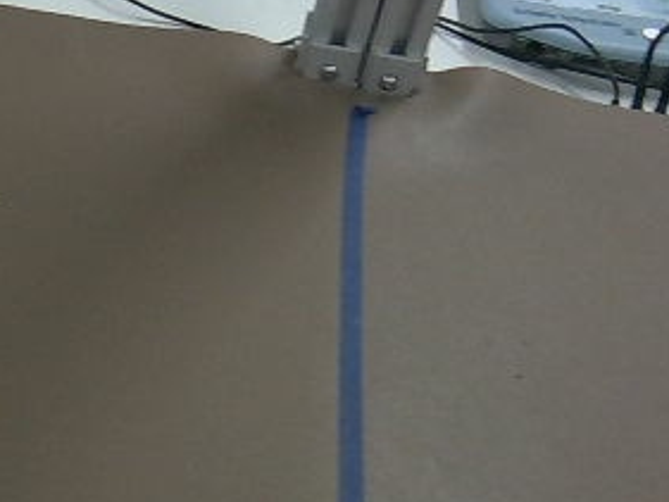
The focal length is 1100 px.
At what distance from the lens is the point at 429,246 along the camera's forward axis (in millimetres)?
539

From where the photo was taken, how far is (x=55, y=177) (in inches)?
20.37

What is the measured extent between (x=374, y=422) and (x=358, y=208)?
129 mm

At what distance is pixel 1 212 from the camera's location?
49.3cm

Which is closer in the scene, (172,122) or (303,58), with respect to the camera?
(172,122)

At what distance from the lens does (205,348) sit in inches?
18.24

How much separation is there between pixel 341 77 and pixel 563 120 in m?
0.126

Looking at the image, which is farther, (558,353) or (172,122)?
(172,122)

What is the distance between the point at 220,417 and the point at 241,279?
0.078m

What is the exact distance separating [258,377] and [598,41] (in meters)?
0.490

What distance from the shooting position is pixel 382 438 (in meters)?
0.450

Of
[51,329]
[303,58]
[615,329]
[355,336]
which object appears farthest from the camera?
[303,58]

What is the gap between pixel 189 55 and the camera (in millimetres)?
606

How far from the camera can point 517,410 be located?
1.565ft

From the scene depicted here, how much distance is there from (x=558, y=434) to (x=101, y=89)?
0.933 ft

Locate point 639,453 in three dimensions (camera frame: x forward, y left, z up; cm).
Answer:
(47.6, -12.5, -8.4)

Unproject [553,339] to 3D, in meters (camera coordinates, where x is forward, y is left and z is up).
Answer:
(0.512, -0.097, -0.040)

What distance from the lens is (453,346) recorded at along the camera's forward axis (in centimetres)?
49.5

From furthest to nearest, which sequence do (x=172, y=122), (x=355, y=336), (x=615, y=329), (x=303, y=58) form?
(x=303, y=58)
(x=172, y=122)
(x=615, y=329)
(x=355, y=336)

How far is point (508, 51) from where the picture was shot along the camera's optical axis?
859 mm

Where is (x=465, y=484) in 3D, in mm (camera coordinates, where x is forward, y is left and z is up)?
(444, -51, -92)

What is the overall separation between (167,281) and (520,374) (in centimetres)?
15.9

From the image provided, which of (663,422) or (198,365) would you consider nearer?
(198,365)
